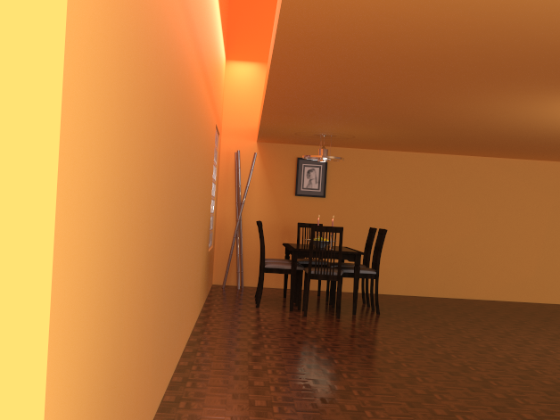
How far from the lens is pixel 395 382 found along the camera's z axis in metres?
4.30

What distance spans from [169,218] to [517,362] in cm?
283

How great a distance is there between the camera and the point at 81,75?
4.95 feet

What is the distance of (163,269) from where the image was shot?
3318mm

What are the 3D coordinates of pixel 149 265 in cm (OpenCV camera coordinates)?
(-46, 20, 279)

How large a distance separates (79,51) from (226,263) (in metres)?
7.93

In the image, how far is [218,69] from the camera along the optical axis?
7579mm

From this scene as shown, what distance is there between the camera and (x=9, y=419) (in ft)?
4.45

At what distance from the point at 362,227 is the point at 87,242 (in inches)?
311

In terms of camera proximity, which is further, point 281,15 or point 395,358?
point 395,358

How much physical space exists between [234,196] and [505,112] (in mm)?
4220

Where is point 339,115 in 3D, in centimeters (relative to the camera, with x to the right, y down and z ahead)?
(48, -77, 649)

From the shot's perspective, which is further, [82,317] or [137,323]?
[137,323]

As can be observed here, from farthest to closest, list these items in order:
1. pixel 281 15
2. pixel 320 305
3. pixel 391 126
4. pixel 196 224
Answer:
pixel 320 305 → pixel 391 126 → pixel 196 224 → pixel 281 15

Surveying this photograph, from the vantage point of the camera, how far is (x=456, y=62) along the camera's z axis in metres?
4.11

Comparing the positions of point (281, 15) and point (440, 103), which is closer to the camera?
point (281, 15)

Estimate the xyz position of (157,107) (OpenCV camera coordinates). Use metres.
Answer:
(-0.43, -0.36, 2.76)

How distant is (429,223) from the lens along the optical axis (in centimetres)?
946

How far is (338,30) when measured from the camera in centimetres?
357

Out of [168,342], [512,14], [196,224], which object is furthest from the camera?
[196,224]

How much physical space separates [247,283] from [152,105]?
686cm

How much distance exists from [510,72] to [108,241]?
3.01m

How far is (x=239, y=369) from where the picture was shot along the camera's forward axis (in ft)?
14.4
